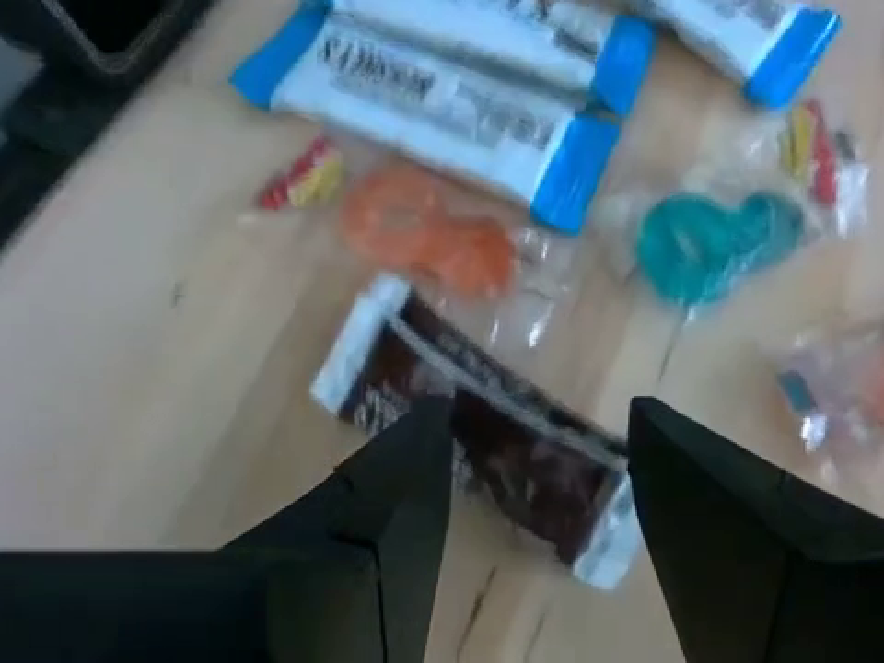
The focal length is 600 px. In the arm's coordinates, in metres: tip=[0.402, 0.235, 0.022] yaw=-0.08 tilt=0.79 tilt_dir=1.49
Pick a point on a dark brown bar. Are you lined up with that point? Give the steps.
Dark brown bar: at (485, 442)
Where the gripper would land if lowered straight down: (554, 441)
Gap right in the image ≈ -0.013 m
Gap up in the image ≈ 0.000 m
Image right, in the arm's axes = (cos(yaw), sin(yaw)) = (cos(-0.08), sin(-0.08)) = (0.997, -0.080)
Image up, in the arm's axes = (-sin(yaw), cos(yaw)) = (0.080, 0.997)
Move = gap right × image right + gap up × image up = -0.013 × (0.997, -0.080) + 0.000 × (0.080, 0.997) = (-0.013, 0.001) m
New position = tip + move = (0.402, 0.235) + (-0.013, 0.001) = (0.389, 0.236) m
Length of the move = √((-0.013)² + 0.001²) = 0.013 m
Lined up (within 0.02 m)? 0.013 < 0.02, so yes
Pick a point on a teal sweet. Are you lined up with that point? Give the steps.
Teal sweet: at (713, 236)
Where the gripper would land if lowered straight down: (554, 441)
Gap right in the image ≈ 0.038 m
Gap up in the image ≈ 0.048 m
Image right, in the arm's axes = (cos(yaw), sin(yaw)) = (cos(-0.08), sin(-0.08)) = (0.997, -0.080)
Image up, in the arm's axes = (-sin(yaw), cos(yaw)) = (0.080, 0.997)
Move = gap right × image right + gap up × image up = 0.038 × (0.997, -0.080) + 0.048 × (0.080, 0.997) = (0.042, 0.045) m
New position = tip + move = (0.402, 0.235) + (0.042, 0.045) = (0.444, 0.280) m
Length of the move = √(0.042² + 0.045²) = 0.062 m
Lined up (within 0.02 m)? 0.062 ≥ 0.02, so no
